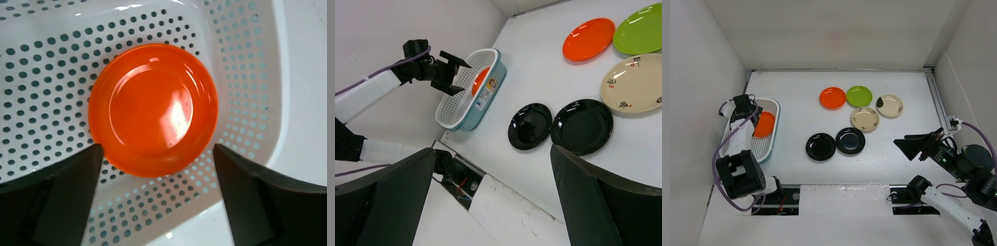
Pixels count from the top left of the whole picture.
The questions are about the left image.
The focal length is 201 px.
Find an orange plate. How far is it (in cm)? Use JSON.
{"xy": [153, 109], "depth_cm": 22.0}
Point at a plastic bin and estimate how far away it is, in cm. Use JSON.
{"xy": [245, 77], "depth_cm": 22.5}
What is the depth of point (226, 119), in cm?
26.8
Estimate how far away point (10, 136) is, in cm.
19.6
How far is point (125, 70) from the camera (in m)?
0.200
